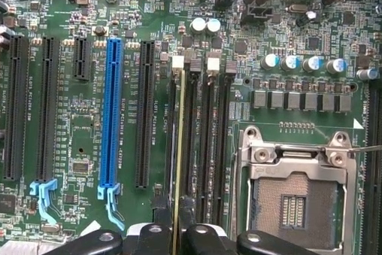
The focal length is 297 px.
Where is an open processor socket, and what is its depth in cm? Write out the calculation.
Position in the image: (292, 200)
Edge pixels: (237, 191), (354, 197)
Size in the image = sqrt((354 - 237)**2 + (197 - 191)**2) = 117 px
True size ~ 7.3 cm
Distance from the camera = focal length * true size / size in the image = 297 * 7.3 / 117 = 18.5 cm
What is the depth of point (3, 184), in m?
0.19
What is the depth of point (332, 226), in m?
0.18
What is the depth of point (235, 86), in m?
0.19
